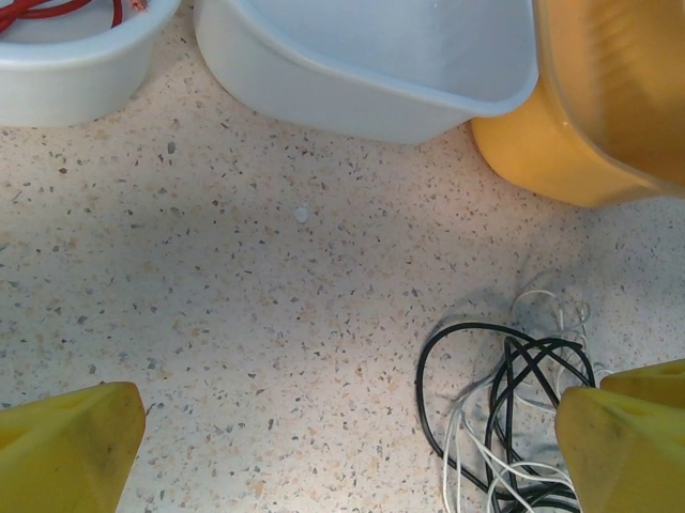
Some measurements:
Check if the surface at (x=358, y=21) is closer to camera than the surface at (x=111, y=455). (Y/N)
N
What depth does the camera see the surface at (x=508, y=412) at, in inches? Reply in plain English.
Looks like 9.0 inches.
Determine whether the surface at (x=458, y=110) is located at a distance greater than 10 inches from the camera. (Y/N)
N
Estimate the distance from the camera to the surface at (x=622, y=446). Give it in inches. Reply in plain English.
About 2.9 inches.
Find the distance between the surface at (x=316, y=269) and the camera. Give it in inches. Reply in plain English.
I'd say 7.7 inches.
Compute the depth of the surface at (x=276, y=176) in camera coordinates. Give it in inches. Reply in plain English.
About 7.7 inches.
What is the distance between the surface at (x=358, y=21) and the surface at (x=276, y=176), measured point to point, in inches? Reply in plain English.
Around 4.3 inches, point to point.
